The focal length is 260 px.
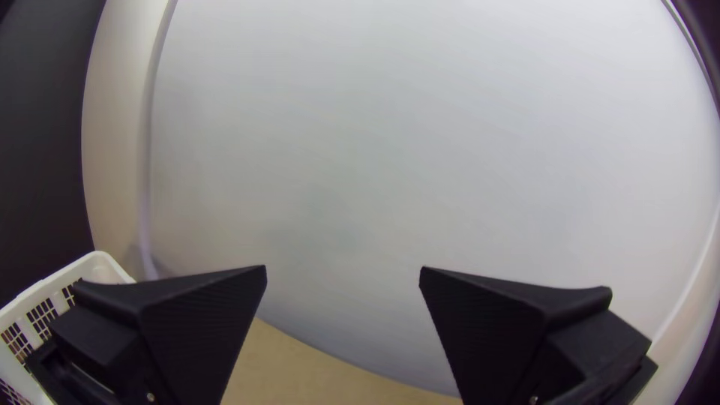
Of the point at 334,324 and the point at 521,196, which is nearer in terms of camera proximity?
the point at 521,196

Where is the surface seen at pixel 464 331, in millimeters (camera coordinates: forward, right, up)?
(71, 40, -41)

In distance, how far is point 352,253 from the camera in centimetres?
47.3

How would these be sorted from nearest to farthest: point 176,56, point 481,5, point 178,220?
point 481,5
point 176,56
point 178,220

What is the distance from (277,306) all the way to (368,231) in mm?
309

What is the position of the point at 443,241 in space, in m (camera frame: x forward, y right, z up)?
(0.420, 0.175, -0.059)

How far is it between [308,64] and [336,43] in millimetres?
57

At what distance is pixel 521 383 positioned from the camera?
4.1 centimetres

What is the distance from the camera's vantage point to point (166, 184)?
0.543 m

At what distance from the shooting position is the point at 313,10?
13.05 inches

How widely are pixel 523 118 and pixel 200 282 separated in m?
0.433

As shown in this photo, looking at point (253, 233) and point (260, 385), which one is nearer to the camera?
point (260, 385)

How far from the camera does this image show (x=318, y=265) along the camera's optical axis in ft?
1.648

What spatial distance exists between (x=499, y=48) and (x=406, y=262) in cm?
39.9

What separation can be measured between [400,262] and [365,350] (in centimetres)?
27.2

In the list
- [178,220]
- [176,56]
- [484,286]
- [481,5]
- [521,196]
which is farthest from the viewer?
[178,220]

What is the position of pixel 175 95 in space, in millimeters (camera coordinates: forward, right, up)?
(450, -372, 249)

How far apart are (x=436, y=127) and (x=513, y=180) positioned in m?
0.153

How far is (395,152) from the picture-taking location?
38.9 centimetres

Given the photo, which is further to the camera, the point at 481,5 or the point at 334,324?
the point at 334,324

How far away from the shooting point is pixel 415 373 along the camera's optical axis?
545mm

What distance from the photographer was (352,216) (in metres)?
0.447

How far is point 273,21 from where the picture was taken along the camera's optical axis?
0.352 metres
